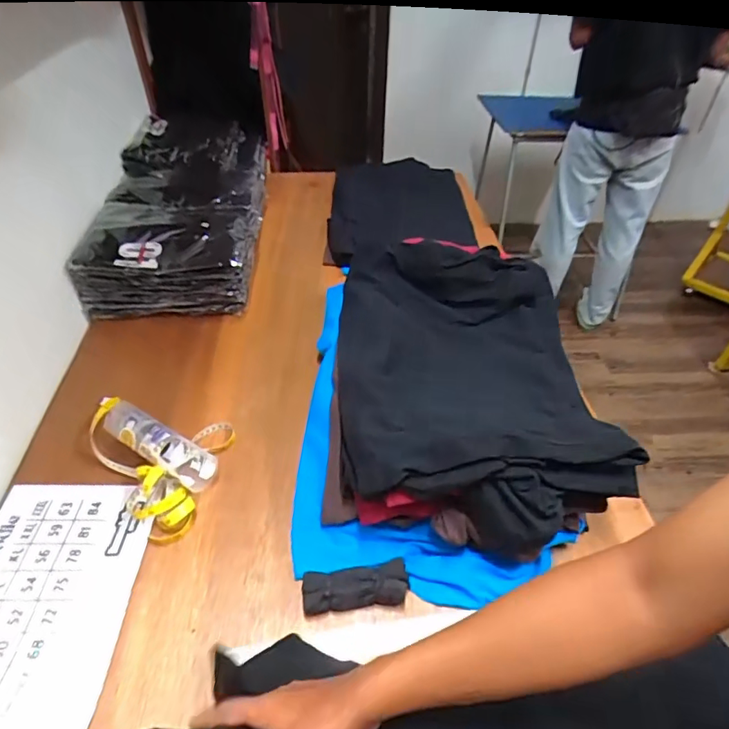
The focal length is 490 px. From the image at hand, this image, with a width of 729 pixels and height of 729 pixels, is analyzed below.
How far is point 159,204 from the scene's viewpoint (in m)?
1.049

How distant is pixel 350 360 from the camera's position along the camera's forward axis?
68.3cm

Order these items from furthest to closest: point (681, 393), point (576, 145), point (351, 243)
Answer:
point (681, 393)
point (576, 145)
point (351, 243)

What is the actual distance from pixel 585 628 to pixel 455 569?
0.865 feet

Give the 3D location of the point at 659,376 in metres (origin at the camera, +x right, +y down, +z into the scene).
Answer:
(1.278, 0.052, 2.132)

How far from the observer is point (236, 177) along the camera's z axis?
1.159 metres

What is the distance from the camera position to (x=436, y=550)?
0.625 meters

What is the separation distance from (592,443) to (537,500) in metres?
0.094

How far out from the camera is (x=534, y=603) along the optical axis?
38.8 cm

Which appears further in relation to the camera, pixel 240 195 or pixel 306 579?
pixel 240 195

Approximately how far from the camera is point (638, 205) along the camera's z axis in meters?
1.936

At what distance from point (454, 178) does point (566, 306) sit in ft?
3.623

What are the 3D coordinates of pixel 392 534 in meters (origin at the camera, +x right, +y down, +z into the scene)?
(0.036, 0.219, 0.635)

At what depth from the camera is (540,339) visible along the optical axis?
0.856 meters

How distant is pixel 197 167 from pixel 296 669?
1.030 m

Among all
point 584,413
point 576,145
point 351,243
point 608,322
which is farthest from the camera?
point 608,322

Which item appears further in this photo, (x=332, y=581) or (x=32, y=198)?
(x=32, y=198)

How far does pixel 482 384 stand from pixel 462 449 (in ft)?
0.751

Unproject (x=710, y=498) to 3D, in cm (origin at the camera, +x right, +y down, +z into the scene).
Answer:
(22.6, 8.8, 32.2)

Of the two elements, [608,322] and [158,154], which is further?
[608,322]

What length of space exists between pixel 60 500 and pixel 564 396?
73.7 centimetres

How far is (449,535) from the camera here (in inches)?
23.04

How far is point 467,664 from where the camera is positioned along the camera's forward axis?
1.260 feet
